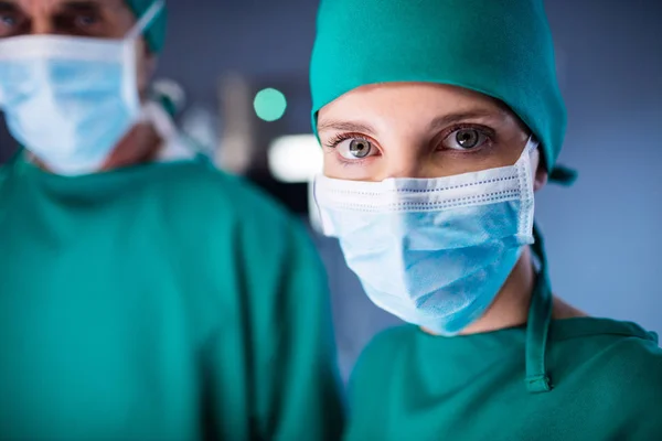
In camera coordinates, the blue surgical mask seen at (431, 239) has a depth of 50.1 centimetres.
